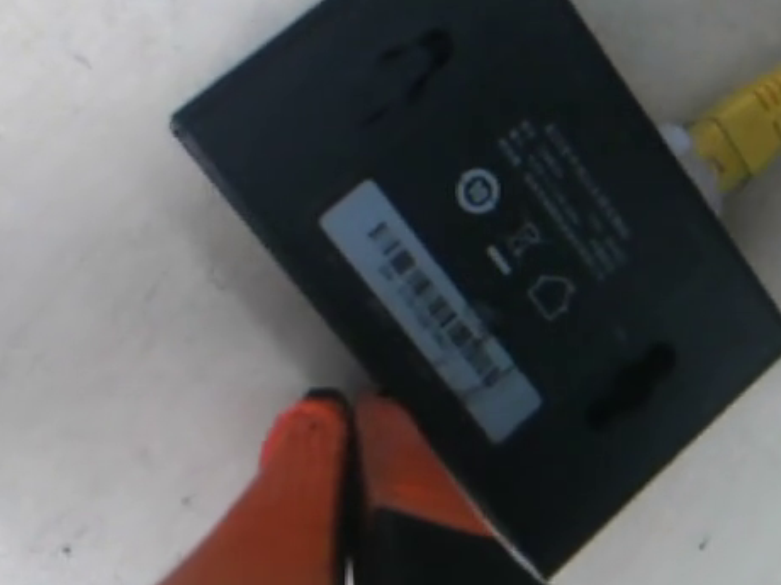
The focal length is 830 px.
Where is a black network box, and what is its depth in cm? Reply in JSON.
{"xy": [438, 153], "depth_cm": 10.6}
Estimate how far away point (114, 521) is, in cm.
12.0
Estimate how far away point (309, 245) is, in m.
0.104
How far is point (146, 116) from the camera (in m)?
0.118
